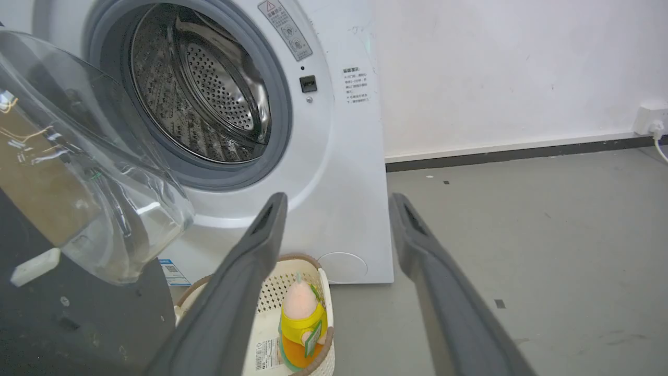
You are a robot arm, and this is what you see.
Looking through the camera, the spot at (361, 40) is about 0.309 metres away.
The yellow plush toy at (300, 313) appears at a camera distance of 0.442 metres.
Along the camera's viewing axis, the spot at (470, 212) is 0.758 metres out.
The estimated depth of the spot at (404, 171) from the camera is 0.997 metres.
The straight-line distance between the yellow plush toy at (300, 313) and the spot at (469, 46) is 0.821 metres.
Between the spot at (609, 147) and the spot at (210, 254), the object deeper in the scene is the spot at (609, 147).
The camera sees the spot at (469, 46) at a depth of 0.723 metres.
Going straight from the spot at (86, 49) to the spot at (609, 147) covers 1.436 metres.
